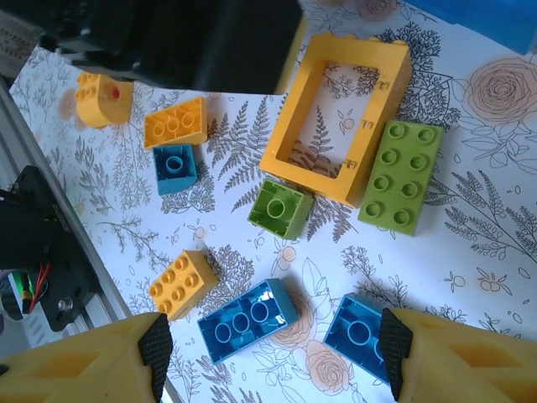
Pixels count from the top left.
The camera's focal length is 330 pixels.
**Question:** After a left-right flip of the image, is the orange lego at (388, 58) to the right or left of the blue brick at (263, 310)?
**Answer:** left

**Question:** To set a cup down as far from the orange lego at (388, 58) as possible, which side of the image should it go on, right or left?
**Answer:** left

**Question:** Suppose the photo is turned upside down. Does the blue brick at (263, 310) end up nearer the top than the green brick at (392, 201)?
**Answer:** yes

**Question:** If a pointer moved straight across the picture from right to left, would it pass the blue brick at (263, 310) before the green brick at (392, 201)?
**Answer:** no

**Question:** In a top-to-bottom list of what's in the photo, would the green brick at (392, 201) be placed ahead of the orange lego at (388, 58)?
**Answer:** no

**Question:** Suppose I mirror this picture across its horizontal axis. Would the green brick at (392, 201) then appear on the right or left?
**Answer:** right

